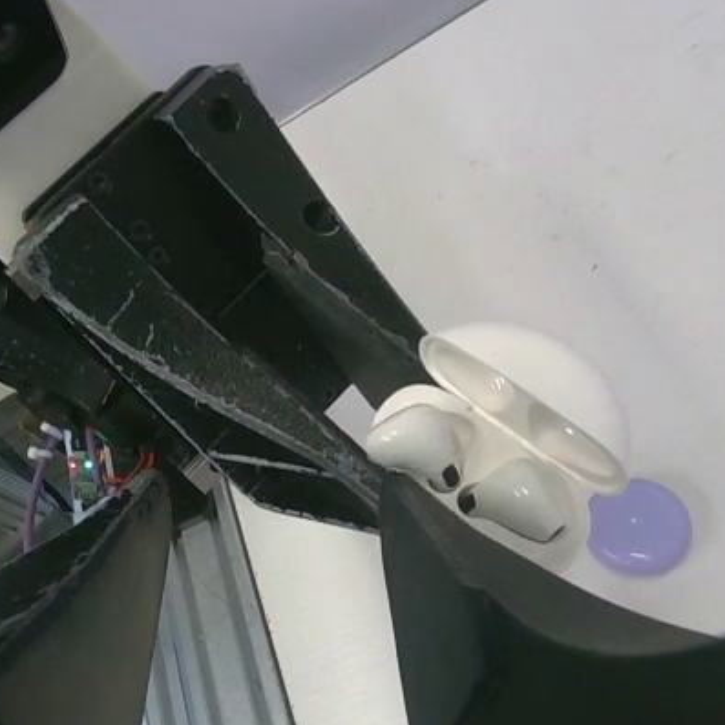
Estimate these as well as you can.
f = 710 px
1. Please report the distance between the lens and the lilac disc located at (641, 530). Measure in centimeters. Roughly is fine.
34 centimeters
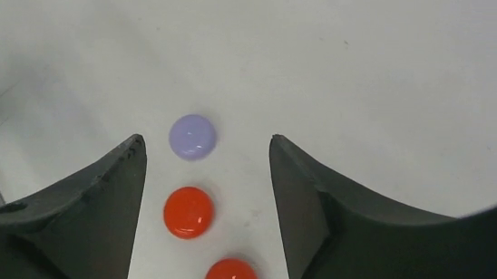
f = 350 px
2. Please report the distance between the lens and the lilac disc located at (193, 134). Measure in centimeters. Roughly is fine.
37 centimeters
